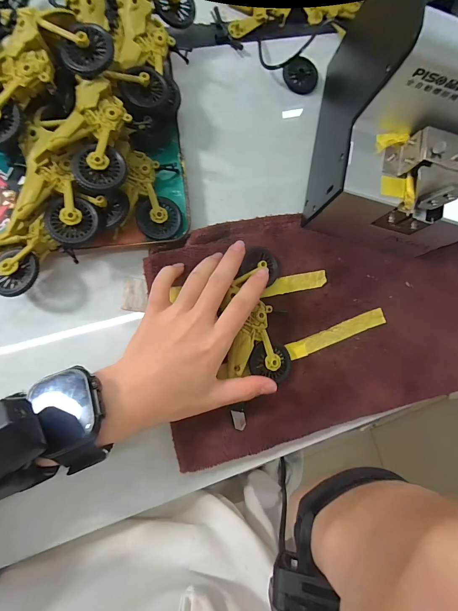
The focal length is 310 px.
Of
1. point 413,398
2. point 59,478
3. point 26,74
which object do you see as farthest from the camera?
point 413,398

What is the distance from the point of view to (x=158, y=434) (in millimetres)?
265

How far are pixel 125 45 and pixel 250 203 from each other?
0.165 meters

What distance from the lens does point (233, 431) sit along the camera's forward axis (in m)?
0.266

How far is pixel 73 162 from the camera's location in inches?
9.05

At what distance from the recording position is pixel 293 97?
319 mm

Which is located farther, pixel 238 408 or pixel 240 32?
pixel 240 32

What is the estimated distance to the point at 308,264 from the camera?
11.51 inches

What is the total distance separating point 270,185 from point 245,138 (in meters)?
0.052

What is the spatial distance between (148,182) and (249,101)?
0.141 meters

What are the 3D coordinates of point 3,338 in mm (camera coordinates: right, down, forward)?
(-182, 26, 252)

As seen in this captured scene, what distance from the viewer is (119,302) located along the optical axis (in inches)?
10.66

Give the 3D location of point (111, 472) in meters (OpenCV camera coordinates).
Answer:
(-0.096, 0.137, 0.255)

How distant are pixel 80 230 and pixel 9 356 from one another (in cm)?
11.8

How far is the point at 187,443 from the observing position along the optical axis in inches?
10.12

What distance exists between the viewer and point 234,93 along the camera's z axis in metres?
0.311

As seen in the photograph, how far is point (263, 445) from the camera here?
0.883ft

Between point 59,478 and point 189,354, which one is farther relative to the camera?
point 59,478

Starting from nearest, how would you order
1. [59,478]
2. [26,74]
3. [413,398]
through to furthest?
[26,74]
[59,478]
[413,398]

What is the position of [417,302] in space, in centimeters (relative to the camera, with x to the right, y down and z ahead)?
(18.6, -0.3, 30.8)

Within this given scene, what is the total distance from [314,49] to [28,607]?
54.2cm

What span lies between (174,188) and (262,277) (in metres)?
0.119

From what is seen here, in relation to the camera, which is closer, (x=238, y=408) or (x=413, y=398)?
(x=238, y=408)
